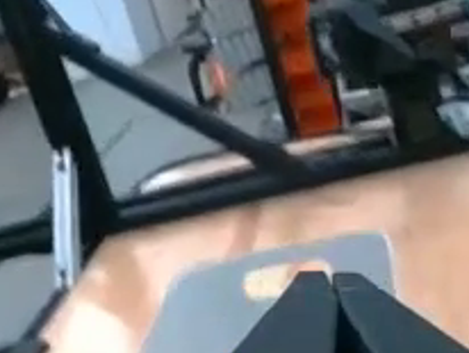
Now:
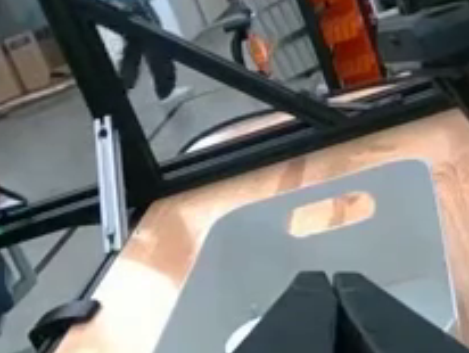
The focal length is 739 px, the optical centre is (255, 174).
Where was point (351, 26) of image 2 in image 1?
[309, 60]
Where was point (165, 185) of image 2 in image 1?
[120, 222]
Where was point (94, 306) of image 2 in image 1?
[43, 347]
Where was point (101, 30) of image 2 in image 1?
[65, 61]
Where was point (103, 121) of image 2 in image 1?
[62, 153]
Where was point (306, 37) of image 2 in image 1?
[264, 67]
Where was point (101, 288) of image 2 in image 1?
[51, 327]
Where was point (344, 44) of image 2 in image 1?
[301, 77]
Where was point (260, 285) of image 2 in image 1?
[214, 343]
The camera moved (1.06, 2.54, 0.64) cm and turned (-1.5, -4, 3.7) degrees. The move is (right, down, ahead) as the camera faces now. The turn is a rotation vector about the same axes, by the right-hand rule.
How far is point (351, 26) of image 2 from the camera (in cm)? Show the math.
Same point in image 1: (309, 60)
Lens distortion: small
Without the rotation = (309, 60) rotated by (1.5, 4, -3.7) degrees = (353, 34)
Disparity in y = 34 - 26 = 8 px, too small to triangulate
Depth ≈ 275.9 cm
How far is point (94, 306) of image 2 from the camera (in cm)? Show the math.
Same point in image 1: (43, 347)
Lens distortion: small
Without the rotation = (43, 347) rotated by (1.5, 4, -3.7) degrees = (110, 335)
Disparity in y = 335 - 306 = 29 px
Pixels from centre = 335 - 174 = 161 px
Depth = (focal length · move down - pixels from centre · move ahead) / disparity = (739 · 2.54 - 161 · 0.64) / 29 = (1877.06 - 103.04) / 29 = 1774.02 / 29 = 61.2 cm
